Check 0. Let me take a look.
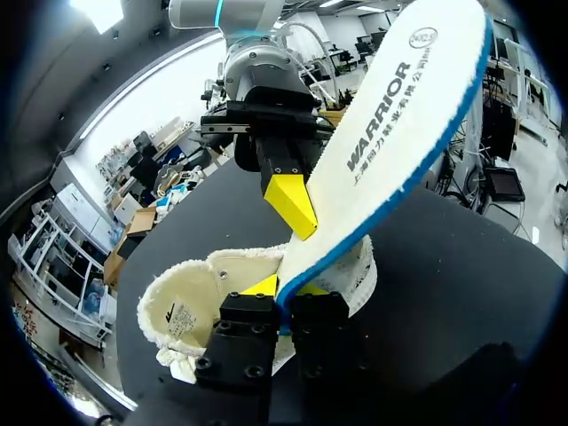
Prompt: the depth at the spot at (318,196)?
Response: About 0.1 metres

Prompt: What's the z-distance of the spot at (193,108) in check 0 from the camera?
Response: About 3.4 metres

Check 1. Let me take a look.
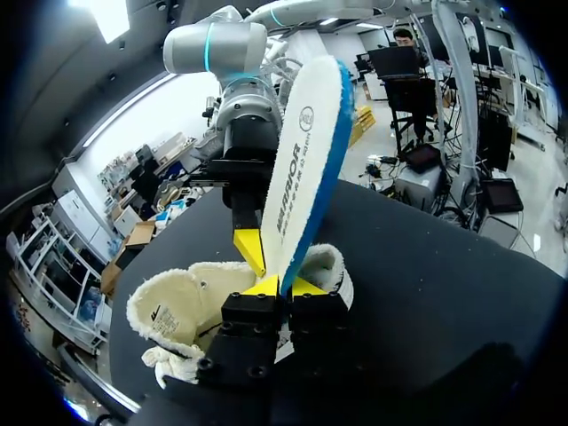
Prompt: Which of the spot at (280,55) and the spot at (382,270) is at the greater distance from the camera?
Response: The spot at (280,55)

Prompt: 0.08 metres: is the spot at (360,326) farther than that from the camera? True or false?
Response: True

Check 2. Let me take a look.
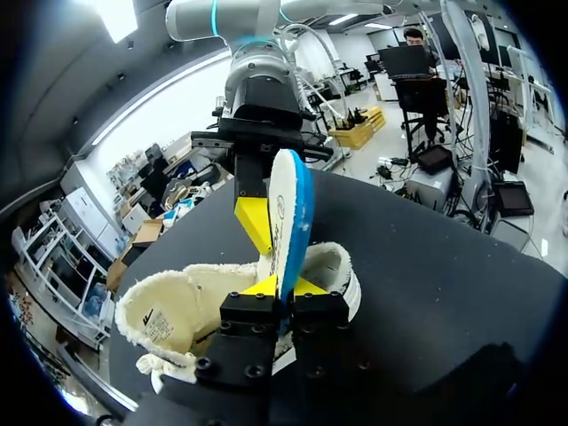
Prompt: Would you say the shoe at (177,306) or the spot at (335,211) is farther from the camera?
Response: The spot at (335,211)

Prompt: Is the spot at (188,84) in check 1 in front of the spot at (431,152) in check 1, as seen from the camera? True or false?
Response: False

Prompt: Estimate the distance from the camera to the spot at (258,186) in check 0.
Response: About 0.4 metres

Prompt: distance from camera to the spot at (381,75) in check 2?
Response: About 2.6 metres

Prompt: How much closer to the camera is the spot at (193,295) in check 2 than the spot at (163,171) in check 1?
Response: 3.2 metres

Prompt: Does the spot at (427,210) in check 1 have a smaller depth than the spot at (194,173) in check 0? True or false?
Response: True

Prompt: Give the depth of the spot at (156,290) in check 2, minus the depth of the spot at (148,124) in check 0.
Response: -2.9 metres

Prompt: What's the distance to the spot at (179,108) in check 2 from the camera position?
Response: About 3.3 metres

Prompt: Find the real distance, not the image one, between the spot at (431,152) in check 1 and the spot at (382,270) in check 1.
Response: About 1.1 metres

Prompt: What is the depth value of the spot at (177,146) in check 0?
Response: About 3.4 metres

